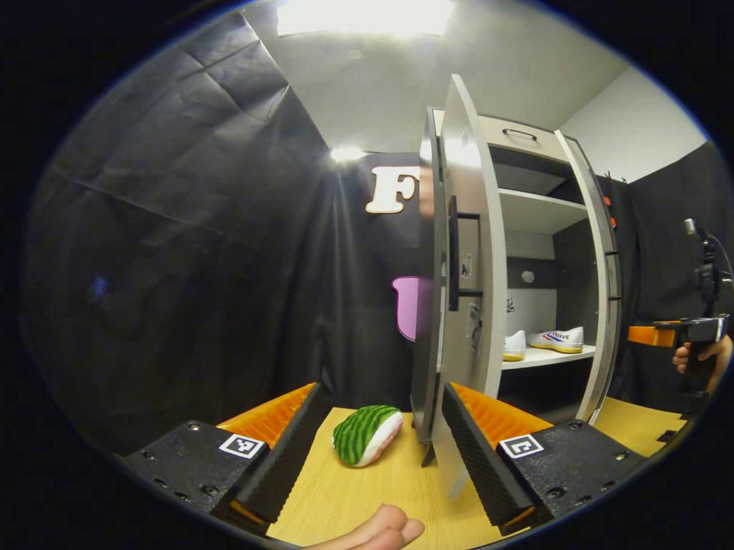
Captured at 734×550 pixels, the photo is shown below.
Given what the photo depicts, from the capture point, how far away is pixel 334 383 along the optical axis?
1.035 meters

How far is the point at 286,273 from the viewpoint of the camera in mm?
889

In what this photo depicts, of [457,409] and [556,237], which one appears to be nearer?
[457,409]

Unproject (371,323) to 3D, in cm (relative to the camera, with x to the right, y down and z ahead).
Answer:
(1.7, 24.1, 104.9)

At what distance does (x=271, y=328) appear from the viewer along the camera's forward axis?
791mm

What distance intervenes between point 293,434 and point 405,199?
1153 millimetres

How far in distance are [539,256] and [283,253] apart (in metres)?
0.914

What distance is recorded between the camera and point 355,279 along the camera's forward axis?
42.93 inches

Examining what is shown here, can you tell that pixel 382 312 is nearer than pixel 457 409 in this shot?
No

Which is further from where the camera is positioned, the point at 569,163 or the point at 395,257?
the point at 395,257

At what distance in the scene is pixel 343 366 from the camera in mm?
1040

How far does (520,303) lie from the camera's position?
2.184 ft

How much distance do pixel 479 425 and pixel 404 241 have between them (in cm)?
103.1

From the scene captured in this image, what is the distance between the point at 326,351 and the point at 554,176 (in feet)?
4.045

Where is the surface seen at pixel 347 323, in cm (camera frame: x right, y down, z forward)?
(-8.9, 24.5, 106.4)

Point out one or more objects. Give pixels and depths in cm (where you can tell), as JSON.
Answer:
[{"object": "table", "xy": [369, 497]}, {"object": "green striped watermelon-shaped toy", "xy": [367, 434], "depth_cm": 43.7}, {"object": "white shoe cabinet", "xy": [529, 211], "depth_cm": 57.1}]

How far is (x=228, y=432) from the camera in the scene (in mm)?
69

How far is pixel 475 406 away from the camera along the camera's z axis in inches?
4.11
